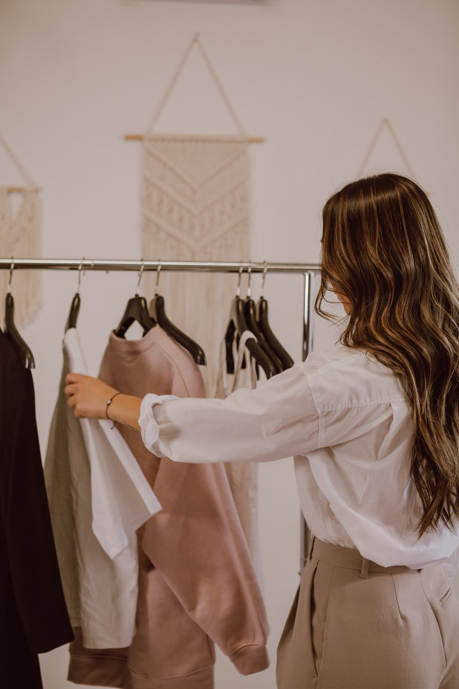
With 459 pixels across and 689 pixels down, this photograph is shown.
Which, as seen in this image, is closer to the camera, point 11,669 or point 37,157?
point 11,669

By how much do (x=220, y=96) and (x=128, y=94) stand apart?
1.14 feet

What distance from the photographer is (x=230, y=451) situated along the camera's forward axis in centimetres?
94

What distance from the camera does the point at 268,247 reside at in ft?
7.11

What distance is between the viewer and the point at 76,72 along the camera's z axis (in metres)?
2.10

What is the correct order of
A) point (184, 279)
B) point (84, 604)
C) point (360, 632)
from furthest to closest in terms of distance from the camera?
point (184, 279), point (84, 604), point (360, 632)

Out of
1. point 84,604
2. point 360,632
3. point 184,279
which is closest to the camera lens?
point 360,632

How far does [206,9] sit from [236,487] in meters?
1.79

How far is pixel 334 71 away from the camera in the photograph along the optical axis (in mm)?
2170

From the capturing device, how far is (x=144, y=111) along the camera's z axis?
211cm

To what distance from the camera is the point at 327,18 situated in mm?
2162

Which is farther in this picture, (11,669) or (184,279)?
(184,279)

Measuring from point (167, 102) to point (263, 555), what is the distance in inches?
69.8

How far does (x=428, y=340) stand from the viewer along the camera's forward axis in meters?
0.90

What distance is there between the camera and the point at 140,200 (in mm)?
2109

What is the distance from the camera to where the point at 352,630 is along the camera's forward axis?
956 millimetres

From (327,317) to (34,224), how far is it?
4.67ft

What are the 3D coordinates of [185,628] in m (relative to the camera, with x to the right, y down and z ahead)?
(-0.10, 0.63, 1.25)

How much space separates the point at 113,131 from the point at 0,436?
1.42 meters

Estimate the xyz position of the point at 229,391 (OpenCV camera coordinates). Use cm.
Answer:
(0, 11, 136)

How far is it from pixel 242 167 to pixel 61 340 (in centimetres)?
95

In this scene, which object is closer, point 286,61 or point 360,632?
point 360,632

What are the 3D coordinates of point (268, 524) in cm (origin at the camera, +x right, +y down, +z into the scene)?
(15, 70, 220)
